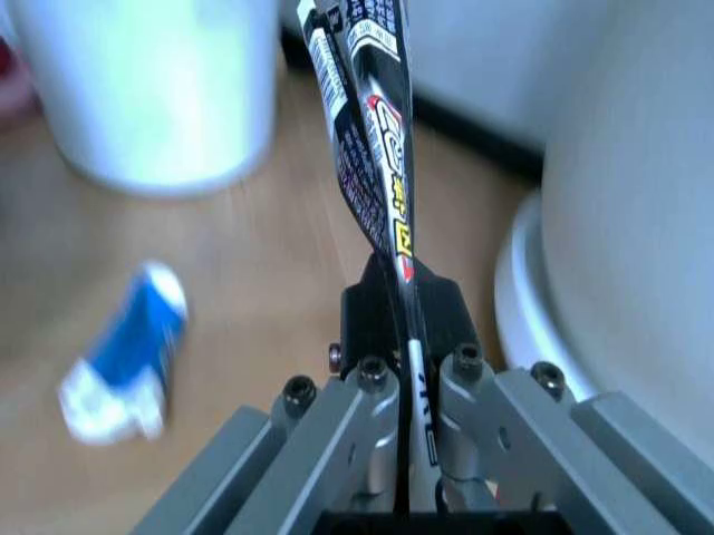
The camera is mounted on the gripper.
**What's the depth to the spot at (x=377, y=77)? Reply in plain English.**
The spot at (x=377, y=77) is at a depth of 119 millimeters.

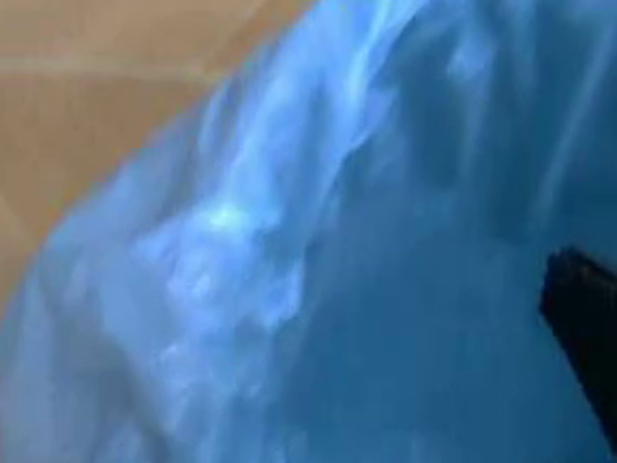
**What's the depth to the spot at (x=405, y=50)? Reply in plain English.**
The spot at (x=405, y=50) is at a depth of 193 millimeters.

